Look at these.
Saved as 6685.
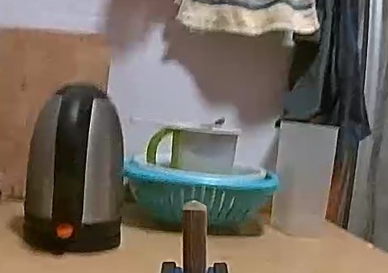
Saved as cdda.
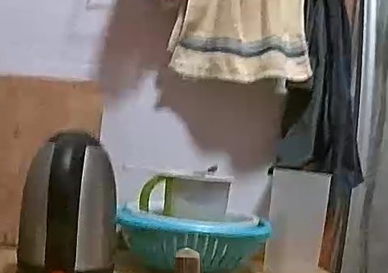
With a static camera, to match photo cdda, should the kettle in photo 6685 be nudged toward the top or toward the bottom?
toward the bottom
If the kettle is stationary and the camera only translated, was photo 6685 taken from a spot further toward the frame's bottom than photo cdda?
yes
